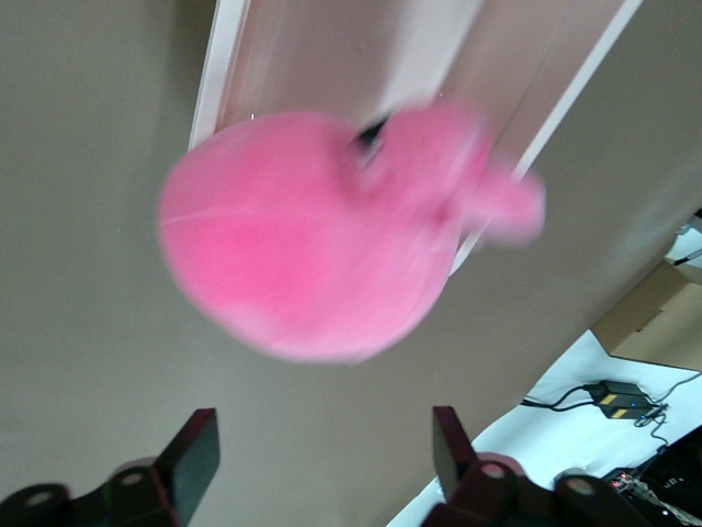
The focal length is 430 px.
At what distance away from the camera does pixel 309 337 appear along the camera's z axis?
20.6 cm

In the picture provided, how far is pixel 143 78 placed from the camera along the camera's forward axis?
0.357 metres

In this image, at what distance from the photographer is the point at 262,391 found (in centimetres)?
66.3

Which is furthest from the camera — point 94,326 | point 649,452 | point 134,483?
point 649,452

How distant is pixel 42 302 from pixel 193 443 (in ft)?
1.551

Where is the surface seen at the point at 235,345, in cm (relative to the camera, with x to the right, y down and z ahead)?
(-16.3, 11.0, 58.4)

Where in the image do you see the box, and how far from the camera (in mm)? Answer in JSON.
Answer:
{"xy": [219, 66], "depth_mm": 251}

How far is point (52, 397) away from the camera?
0.591m

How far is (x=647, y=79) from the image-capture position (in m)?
0.440

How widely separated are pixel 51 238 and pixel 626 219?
2.271 feet

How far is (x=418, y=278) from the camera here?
0.214 metres

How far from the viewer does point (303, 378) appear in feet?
2.159

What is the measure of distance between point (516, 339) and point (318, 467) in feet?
1.541

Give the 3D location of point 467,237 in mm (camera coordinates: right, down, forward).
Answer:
(91, -22, 337)

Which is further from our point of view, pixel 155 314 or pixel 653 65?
pixel 155 314

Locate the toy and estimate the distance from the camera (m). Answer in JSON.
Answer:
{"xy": [318, 237], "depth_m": 0.206}

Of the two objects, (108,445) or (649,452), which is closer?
(108,445)

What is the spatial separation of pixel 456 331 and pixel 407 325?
1.500ft

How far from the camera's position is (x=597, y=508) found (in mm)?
91
